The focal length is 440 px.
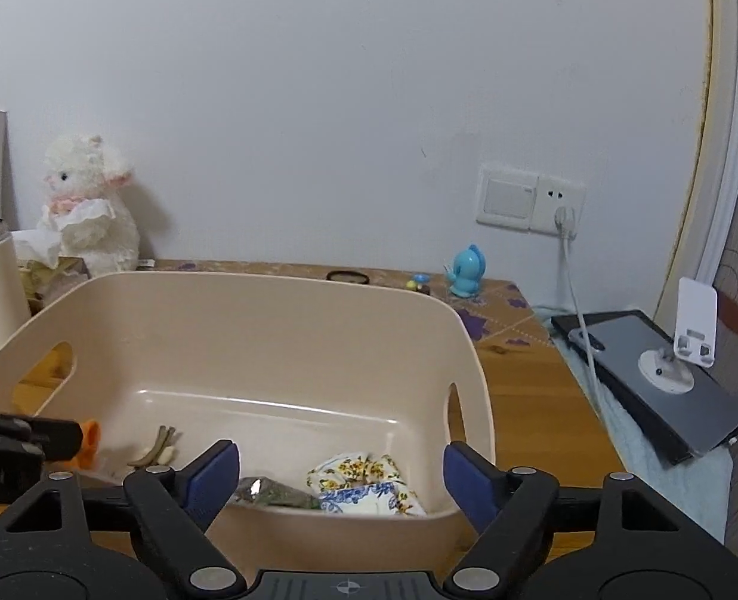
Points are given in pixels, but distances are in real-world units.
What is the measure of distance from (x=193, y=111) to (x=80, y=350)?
1.346 feet

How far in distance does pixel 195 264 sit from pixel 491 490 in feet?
2.062

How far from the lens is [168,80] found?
54.0 centimetres

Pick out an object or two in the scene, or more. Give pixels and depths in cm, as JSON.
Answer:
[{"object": "small brown hair clip", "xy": [159, 446], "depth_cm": 30.3}, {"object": "white plush toy", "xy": [91, 208], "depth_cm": 50.3}, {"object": "beige plastic basket", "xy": [255, 298], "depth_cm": 33.5}, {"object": "blue figurine", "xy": [466, 273], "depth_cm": 59.7}]

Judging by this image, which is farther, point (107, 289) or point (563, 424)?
point (563, 424)

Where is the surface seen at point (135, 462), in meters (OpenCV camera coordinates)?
(-0.178, 0.120, 0.289)

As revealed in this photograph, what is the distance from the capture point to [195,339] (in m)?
0.349

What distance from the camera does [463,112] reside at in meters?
0.583

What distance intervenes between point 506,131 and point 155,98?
1.672ft

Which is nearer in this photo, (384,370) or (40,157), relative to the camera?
(384,370)

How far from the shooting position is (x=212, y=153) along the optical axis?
1.956 feet

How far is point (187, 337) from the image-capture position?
1.144 ft

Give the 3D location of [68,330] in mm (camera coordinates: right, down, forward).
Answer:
(-231, 18, 287)

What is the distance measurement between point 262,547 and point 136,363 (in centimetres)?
26.0

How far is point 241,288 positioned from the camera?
332mm

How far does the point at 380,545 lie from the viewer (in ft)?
0.517

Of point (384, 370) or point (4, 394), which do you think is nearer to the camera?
point (4, 394)

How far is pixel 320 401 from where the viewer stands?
0.366 m
